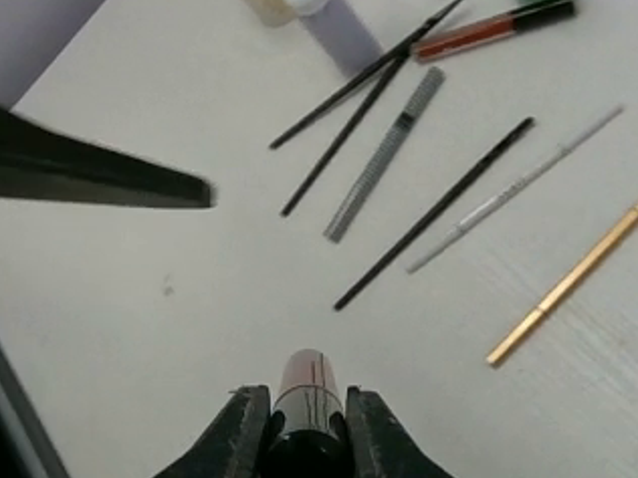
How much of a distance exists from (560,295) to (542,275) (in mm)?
17

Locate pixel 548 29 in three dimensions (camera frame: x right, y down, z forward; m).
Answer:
(0.140, -0.128, 0.495)

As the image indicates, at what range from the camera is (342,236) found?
1.665 feet

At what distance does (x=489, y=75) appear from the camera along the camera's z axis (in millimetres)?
502

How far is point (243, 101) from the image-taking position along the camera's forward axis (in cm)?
59.1

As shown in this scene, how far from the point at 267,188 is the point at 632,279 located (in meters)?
0.247

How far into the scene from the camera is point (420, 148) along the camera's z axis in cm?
50.6

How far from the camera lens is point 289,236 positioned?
526mm

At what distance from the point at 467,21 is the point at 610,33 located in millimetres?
93

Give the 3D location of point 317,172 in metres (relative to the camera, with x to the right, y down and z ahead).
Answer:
(-0.001, -0.044, 0.533)

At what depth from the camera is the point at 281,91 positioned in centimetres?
57.8

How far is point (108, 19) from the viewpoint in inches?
27.77

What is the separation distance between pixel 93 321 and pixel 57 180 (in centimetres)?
41.2

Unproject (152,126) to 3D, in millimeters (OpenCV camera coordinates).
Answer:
(-130, -88, 628)

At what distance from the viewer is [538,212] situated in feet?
1.488

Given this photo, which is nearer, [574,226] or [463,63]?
[574,226]

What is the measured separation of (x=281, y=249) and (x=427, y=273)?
105 mm

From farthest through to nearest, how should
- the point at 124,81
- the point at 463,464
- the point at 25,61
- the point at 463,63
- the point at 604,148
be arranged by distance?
the point at 25,61
the point at 124,81
the point at 463,63
the point at 604,148
the point at 463,464

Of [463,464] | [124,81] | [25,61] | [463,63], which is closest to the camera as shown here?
[463,464]

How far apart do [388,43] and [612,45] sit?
0.147 metres

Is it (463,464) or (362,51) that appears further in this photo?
(362,51)

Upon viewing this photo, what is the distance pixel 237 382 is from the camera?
0.502 metres

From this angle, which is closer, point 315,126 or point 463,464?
point 463,464
